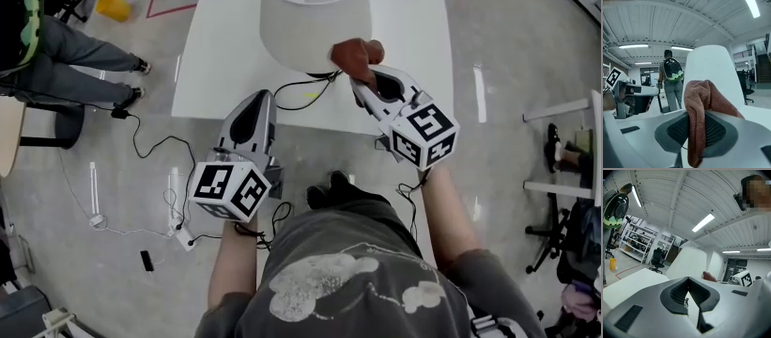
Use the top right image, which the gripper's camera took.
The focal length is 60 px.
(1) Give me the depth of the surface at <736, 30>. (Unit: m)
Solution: 1.565 m
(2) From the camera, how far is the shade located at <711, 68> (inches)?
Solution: 5.7 in
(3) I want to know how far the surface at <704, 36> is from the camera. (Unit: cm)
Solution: 236.4 cm
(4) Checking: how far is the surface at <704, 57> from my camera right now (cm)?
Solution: 15.0 cm
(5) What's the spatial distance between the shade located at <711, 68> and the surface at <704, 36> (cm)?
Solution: 315.4 cm
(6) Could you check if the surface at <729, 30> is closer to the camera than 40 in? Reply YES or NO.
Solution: NO
